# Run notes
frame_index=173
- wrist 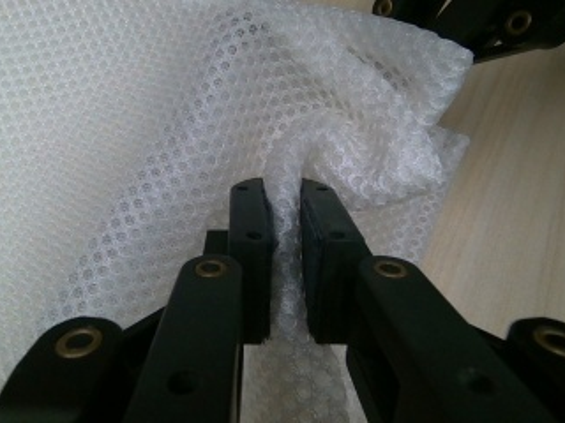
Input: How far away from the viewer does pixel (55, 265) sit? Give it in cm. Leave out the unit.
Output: 12.5
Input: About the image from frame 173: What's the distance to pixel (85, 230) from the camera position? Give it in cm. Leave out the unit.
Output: 12.8
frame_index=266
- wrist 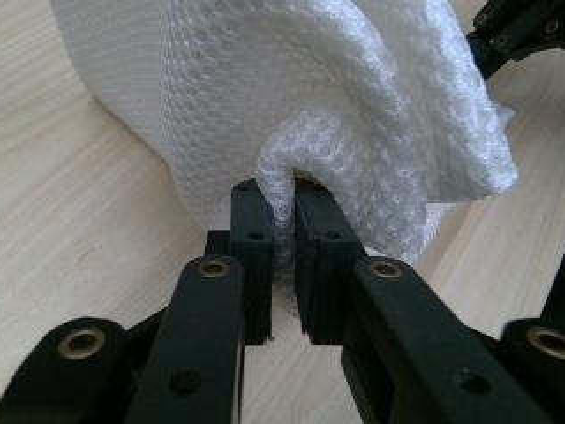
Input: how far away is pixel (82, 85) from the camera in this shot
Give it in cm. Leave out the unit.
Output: 21.0
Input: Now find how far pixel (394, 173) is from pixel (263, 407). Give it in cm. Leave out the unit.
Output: 11.0
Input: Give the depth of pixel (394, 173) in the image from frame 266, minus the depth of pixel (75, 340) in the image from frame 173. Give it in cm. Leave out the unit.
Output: 3.5
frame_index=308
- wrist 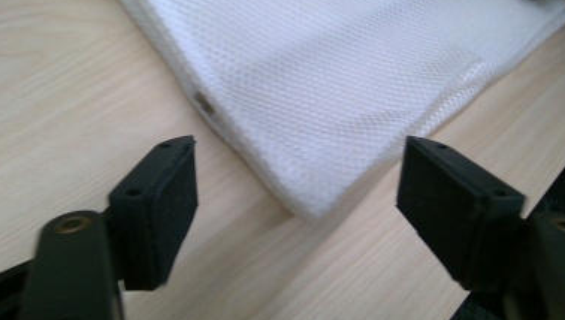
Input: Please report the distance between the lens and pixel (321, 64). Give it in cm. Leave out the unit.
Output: 19.8
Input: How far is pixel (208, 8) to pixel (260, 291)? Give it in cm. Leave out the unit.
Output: 16.1
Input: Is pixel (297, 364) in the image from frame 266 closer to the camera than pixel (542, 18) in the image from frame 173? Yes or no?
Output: no
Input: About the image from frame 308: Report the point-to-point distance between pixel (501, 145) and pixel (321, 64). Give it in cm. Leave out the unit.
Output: 12.9
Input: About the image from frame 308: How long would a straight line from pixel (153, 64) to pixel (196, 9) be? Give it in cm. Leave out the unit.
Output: 4.5
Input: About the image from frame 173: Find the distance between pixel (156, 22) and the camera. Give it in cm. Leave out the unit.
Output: 15.2
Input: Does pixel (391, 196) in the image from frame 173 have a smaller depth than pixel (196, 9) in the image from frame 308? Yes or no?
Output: yes
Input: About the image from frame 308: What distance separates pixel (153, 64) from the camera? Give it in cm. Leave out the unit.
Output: 17.3
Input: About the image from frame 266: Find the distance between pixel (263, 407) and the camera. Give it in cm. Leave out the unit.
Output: 15.2
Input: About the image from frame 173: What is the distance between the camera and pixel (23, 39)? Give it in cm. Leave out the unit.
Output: 14.7
